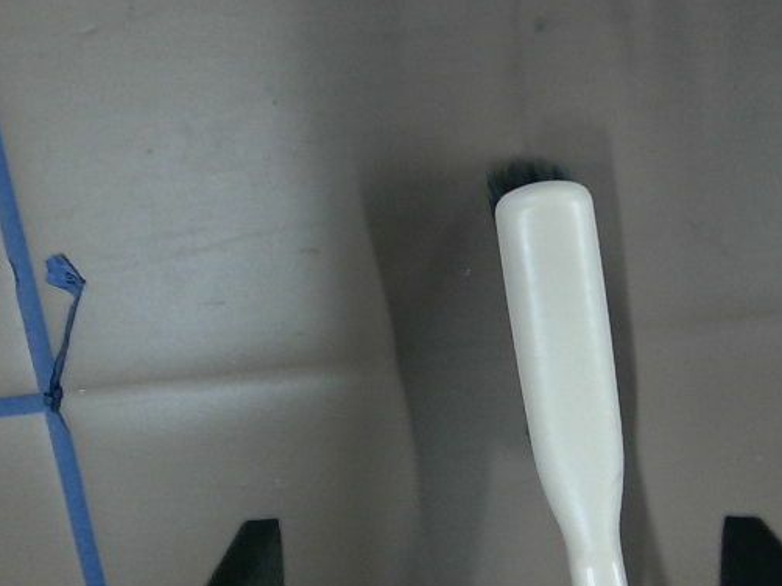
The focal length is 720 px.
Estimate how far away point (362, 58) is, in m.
0.313
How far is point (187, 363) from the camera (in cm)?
34.4
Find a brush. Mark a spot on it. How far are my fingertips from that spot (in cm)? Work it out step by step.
Where the fingertips would meet: pixel (507, 533), depth ≈ 16.0 cm
Brush: pixel (545, 217), depth ≈ 27.3 cm
Ahead = object depth - fingertip depth = 27.3 - 16.0 = 11.3 cm
Right of the fingertips ≈ 2.3 cm
Down from the fingertips ≈ -7.9 cm
Straight-line distance = sqrt(ahead^2 + right^2 + down^2) = sqrt(11.3^2 + 2.3^2 + (-7.9)^2) = 14.0 cm
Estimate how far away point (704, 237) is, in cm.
33.6
